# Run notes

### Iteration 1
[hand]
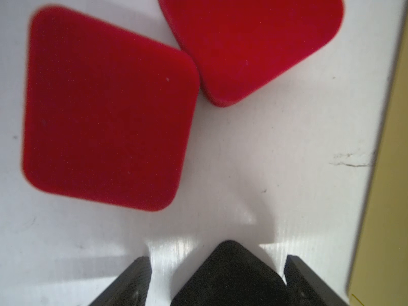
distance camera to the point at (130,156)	6.5 cm.

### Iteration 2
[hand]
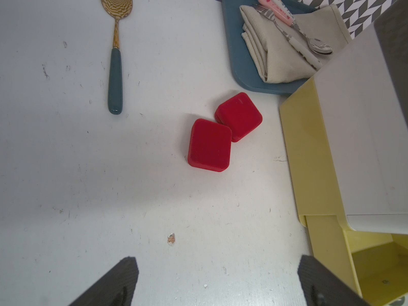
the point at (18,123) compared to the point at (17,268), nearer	The point at (17,268).
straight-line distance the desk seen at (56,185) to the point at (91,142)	5.7 cm.
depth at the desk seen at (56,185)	19.0 cm.
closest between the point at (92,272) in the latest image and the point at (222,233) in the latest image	The point at (92,272) in the latest image.
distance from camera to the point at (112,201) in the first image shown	6.7 cm.
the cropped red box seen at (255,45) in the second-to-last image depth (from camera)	6.9 cm.
